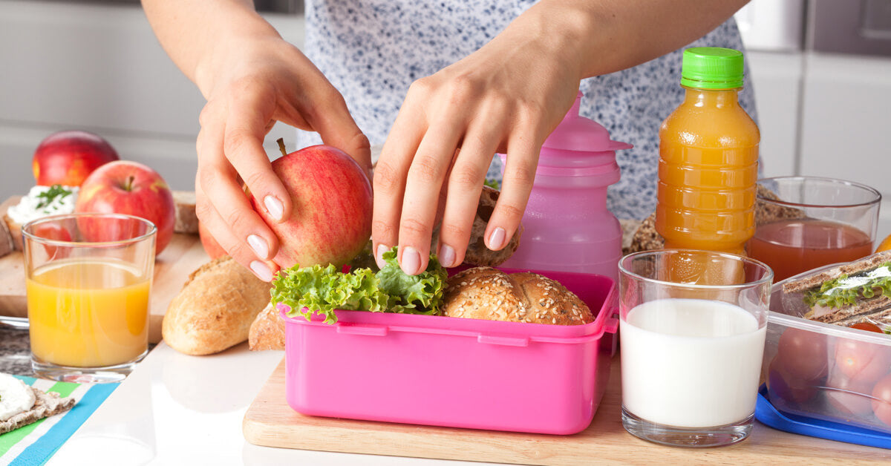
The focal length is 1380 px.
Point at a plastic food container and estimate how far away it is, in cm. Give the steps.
Pixel: (455, 365)
Edge pixels: (286, 373), (610, 360)
Size in pixels = √((610 − 286)² + (373 − 360)²) = 324 px
True size ≈ 17.3 cm
Distance = focal length × true size / size in pixels = 1380 × 17.3 / 324 = 73.7 cm
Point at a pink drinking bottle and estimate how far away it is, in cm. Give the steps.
Pixel: (573, 201)
Edge pixels: (564, 269), (580, 93)
Size in pixels = √((580 − 564)² + (269 − 93)²) = 177 px
True size ≈ 10.7 cm
Distance = focal length × true size / size in pixels = 1380 × 10.7 / 177 = 83.4 cm
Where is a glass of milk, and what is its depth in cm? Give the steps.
Pixel: (690, 346)
Edge pixels: (687, 445), (696, 251)
Size in pixels = √((696 − 687)² + (445 − 251)²) = 194 px
True size ≈ 10.2 cm
Distance = focal length × true size / size in pixels = 1380 × 10.2 / 194 = 72.6 cm
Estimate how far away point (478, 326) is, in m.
0.725
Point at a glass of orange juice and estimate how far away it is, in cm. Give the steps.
Pixel: (89, 295)
Edge pixels: (84, 381), (93, 214)
Size in pixels = √((93 − 84)² + (381 − 214)²) = 167 px
True size ≈ 10.5 cm
Distance = focal length × true size / size in pixels = 1380 × 10.5 / 167 = 86.8 cm
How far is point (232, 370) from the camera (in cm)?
86.1
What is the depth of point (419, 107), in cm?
74.3
